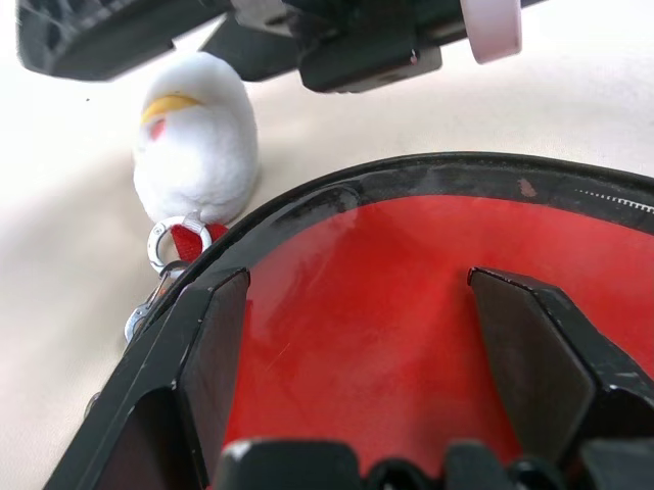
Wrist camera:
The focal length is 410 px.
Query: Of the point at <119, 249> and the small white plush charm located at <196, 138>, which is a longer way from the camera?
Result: point at <119, 249>
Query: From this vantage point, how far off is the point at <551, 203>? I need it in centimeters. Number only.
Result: 12.4
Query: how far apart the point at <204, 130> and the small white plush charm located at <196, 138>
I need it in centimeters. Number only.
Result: 0.4
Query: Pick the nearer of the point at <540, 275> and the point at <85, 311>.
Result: point at <540, 275>
